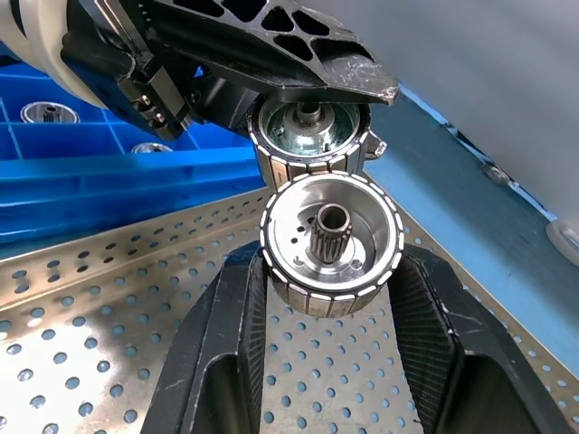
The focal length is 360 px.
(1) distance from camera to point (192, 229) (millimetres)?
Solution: 248
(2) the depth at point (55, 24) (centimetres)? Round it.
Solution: 11
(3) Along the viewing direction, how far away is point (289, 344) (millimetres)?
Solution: 230
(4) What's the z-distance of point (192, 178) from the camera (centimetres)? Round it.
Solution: 24
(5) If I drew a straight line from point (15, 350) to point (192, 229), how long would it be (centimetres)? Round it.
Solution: 12
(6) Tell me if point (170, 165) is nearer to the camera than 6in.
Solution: No.
